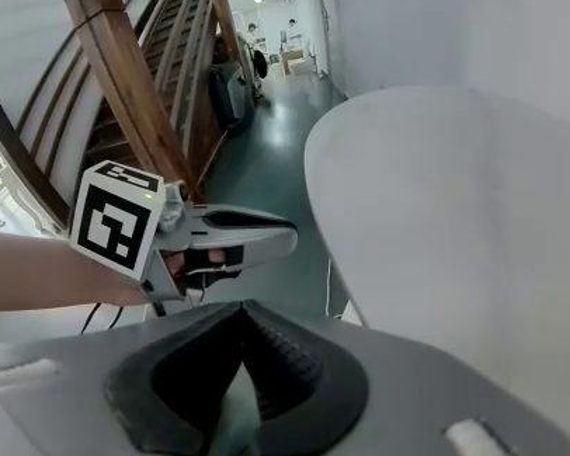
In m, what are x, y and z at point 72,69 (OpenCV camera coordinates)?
(-2.084, -1.568, 1.092)

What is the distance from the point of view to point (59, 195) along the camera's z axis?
3.970ft

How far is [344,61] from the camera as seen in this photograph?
2036 mm

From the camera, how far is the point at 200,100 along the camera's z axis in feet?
4.712

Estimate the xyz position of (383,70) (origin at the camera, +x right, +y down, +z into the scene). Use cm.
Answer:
(72.3, -102.5, 119.0)

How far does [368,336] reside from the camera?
3.00 inches

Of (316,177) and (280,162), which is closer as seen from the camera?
(316,177)

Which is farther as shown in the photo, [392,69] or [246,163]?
[246,163]

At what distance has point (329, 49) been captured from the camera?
8.797ft

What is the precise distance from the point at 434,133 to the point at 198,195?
1129 millimetres

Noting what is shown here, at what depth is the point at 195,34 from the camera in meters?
1.109

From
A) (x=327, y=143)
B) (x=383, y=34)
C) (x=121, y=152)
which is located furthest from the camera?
(x=121, y=152)

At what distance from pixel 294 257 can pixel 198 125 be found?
1233mm

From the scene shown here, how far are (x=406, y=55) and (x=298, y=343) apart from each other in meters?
1.393

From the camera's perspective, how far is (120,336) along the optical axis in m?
0.059

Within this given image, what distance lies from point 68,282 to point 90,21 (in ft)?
3.005

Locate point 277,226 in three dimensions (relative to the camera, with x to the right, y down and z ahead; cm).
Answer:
(-0.7, -0.1, 20.0)

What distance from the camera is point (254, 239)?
18.0cm

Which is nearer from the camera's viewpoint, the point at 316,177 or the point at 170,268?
the point at 170,268

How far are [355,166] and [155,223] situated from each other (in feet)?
0.599

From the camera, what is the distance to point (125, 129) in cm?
67.9

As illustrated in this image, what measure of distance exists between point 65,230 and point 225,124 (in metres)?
1.911

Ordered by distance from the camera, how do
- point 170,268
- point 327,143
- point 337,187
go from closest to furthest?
point 170,268
point 337,187
point 327,143
